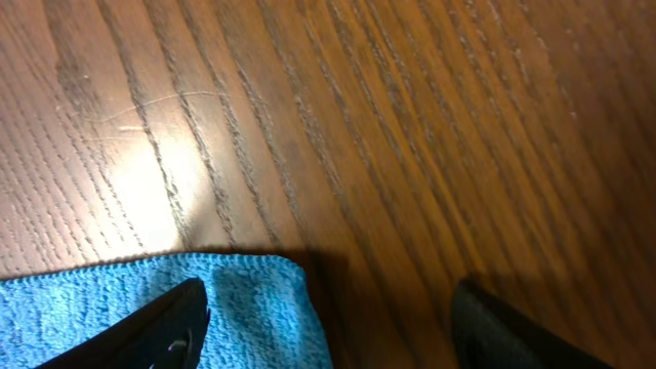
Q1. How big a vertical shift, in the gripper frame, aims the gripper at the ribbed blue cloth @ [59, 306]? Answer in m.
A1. down 0.011

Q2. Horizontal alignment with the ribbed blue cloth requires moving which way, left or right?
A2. left

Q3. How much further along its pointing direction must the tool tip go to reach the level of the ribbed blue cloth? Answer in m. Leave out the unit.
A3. 0.009

